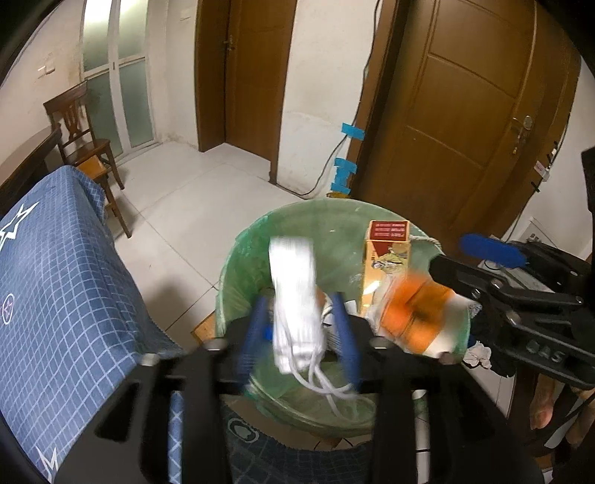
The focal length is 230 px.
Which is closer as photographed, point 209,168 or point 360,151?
point 360,151

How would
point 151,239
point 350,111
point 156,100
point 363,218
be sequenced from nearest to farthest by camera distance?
point 363,218, point 350,111, point 151,239, point 156,100

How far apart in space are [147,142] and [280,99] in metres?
1.623

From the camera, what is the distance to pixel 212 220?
128.5 cm

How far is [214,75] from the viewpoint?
1397 mm

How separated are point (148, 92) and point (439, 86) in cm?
235.2

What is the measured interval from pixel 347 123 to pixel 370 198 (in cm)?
54.6

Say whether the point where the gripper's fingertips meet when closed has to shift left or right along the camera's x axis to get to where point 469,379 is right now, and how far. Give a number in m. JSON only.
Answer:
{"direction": "right", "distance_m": 0.057}

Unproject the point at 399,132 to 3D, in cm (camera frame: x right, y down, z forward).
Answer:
(54.6, -62.3, 104.6)

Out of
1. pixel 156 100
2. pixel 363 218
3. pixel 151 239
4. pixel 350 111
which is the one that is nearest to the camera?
pixel 363 218

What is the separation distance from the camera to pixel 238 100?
1563 millimetres

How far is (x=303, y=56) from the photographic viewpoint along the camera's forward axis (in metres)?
0.887

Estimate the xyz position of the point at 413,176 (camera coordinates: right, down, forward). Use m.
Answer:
(0.655, -0.404, 1.152)

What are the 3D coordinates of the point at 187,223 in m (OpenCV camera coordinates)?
(-0.666, -0.139, 1.246)

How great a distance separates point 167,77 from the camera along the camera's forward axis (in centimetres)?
144.3

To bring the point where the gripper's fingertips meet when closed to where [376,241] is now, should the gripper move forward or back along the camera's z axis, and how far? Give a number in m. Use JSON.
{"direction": "forward", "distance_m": 0.122}

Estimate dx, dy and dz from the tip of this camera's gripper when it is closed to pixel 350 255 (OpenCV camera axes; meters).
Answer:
(0.071, -0.024, 0.180)

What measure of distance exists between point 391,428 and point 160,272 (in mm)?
1218

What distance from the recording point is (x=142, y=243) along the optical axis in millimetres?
1102

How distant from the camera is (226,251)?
1159mm

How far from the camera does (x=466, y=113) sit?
75.2 cm

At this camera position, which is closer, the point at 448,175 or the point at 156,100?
the point at 448,175

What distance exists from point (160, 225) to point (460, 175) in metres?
1.746

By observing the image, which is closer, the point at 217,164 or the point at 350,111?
the point at 350,111

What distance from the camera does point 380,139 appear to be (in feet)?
3.718

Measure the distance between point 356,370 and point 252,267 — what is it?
0.562ft

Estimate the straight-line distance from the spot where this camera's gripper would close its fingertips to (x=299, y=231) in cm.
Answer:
15.7
